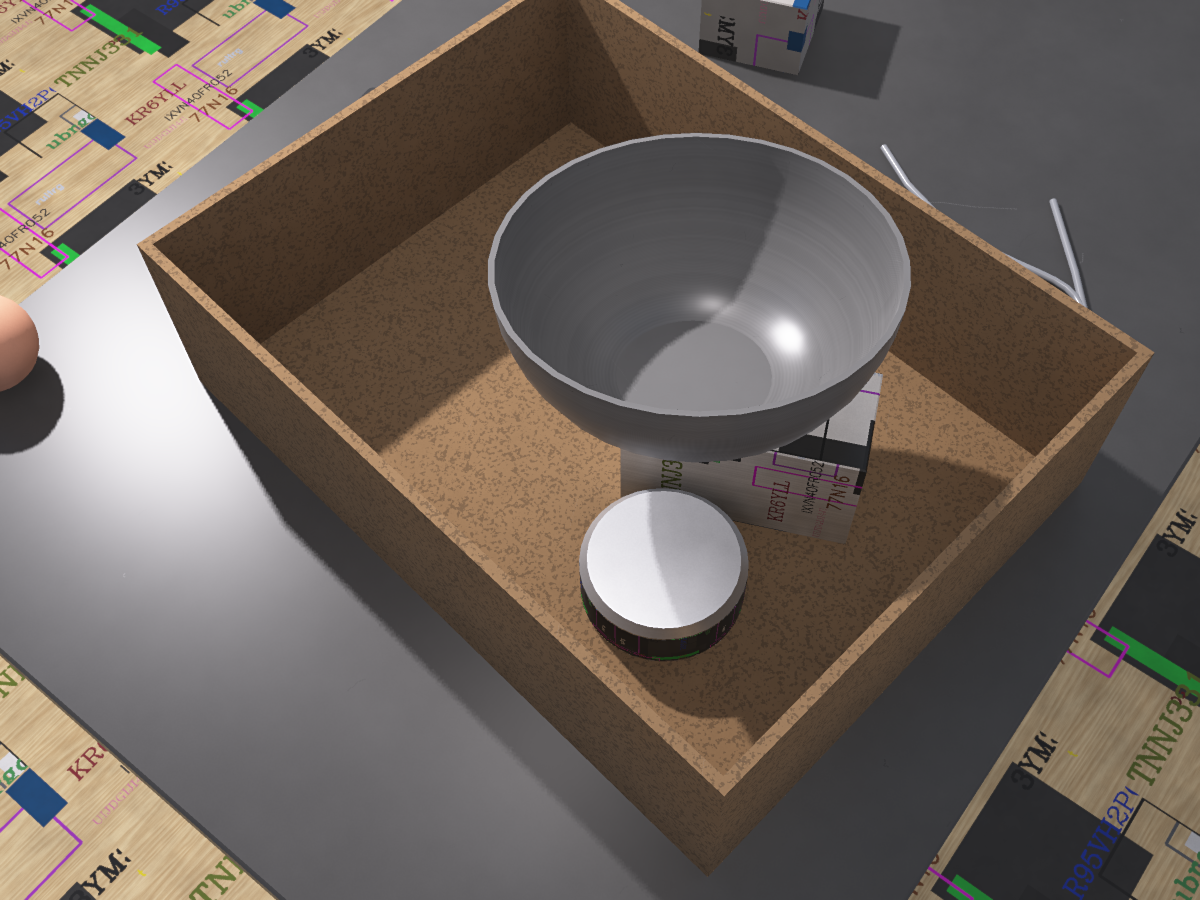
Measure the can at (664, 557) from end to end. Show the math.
Actual size ~ 8.8 cm
Opposite edges: (655, 660), (670, 489)
Apparent size = sqrt((670 - 655)**2 + (660 - 489)**2) = 172 px
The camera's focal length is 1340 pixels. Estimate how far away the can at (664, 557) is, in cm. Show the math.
Distance from the camera = focal length * actual size / apparent size = 1340 * 8.8 / 172 = 68.6 cm
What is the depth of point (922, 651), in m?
0.683
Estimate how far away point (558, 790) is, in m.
0.647
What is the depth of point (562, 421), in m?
0.757
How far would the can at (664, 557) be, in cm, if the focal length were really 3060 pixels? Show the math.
Distance from the camera = focal length * actual size / apparent size = 3060 * 8.8 / 172 = 156.6 cm
